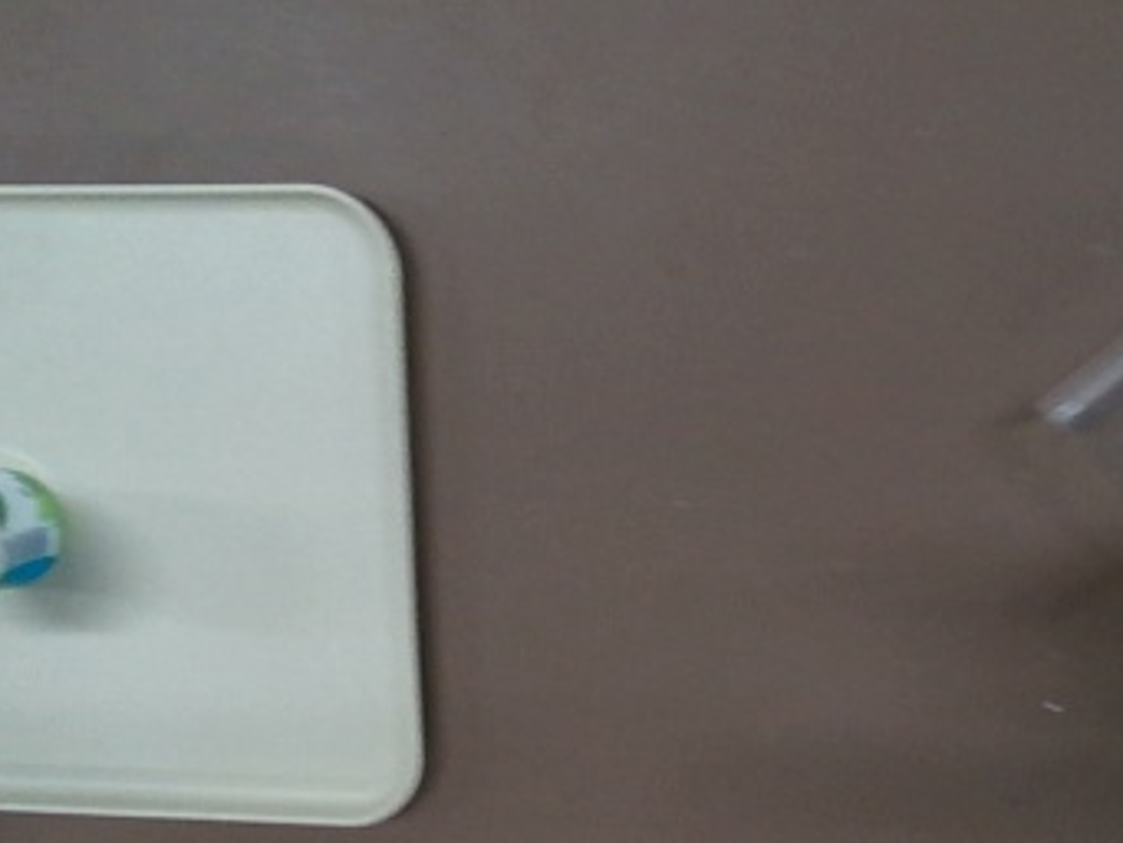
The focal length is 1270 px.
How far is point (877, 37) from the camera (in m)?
0.466
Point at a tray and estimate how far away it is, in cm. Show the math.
Pixel: (228, 643)
Edge pixels: (11, 189), (11, 808)
Span in pixels = 808 - 189 = 619 px
Real span ≈ 27.2 cm
Distance from the camera = focal length × real span / span in pixels = 1270 × 27.2 / 619 = 55.8 cm
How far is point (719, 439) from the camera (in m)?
0.509
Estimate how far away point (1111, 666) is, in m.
0.519
